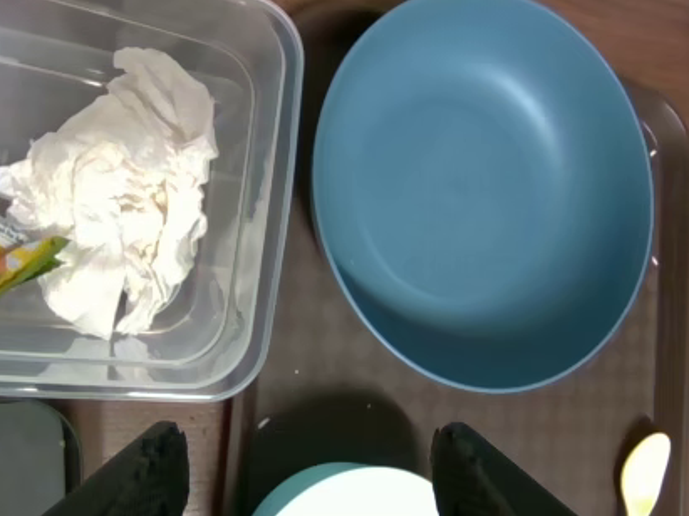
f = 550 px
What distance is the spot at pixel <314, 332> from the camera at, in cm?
28.4 cm
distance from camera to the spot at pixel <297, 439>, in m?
0.277 m
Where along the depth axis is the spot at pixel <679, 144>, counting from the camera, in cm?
37.8 cm
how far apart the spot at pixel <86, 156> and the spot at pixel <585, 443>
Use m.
0.330 m
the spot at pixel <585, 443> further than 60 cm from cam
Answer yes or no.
No
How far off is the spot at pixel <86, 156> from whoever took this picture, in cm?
19.4 cm
